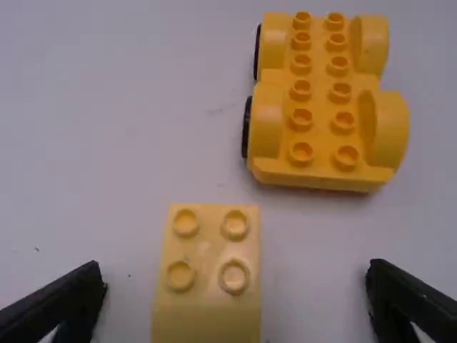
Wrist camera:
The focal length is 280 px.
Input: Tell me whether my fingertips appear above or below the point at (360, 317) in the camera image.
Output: above
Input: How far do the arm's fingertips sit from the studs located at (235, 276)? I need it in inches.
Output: 0.7 inches
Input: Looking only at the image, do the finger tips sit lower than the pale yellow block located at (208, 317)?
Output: no
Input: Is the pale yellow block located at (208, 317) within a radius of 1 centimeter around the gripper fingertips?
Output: no
